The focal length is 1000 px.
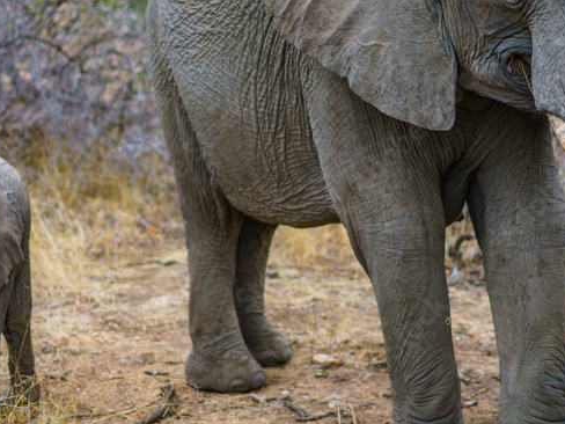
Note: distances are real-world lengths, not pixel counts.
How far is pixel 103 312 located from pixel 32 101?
337 cm

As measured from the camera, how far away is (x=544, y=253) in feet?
13.7

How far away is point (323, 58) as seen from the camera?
4.19 metres

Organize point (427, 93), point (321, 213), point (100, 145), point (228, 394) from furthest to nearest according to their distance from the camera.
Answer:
point (100, 145), point (228, 394), point (321, 213), point (427, 93)

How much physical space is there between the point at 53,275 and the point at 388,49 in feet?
16.0

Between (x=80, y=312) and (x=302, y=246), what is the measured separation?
233 cm

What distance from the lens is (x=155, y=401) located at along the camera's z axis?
582 cm

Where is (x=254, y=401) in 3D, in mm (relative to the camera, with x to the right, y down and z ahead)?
(-167, 1112, 5946)

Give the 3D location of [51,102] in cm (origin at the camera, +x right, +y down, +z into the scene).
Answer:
(-232, -110, 1003)

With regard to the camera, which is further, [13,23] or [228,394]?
[13,23]

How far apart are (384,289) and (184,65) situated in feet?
6.44

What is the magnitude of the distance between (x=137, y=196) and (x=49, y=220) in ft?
3.42

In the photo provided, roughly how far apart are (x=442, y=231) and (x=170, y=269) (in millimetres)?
4845

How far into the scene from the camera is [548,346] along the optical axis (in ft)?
13.6

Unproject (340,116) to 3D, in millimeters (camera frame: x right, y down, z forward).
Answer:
(256, -418, 4358)

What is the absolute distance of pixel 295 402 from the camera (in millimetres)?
5850

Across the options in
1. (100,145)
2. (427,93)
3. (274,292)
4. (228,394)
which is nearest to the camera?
(427,93)

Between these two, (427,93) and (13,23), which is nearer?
(427,93)

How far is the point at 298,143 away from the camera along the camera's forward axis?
4.99 metres

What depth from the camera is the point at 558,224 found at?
4211 mm

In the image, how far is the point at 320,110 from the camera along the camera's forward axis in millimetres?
4459

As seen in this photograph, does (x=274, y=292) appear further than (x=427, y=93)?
Yes

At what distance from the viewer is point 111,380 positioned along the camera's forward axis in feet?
20.2
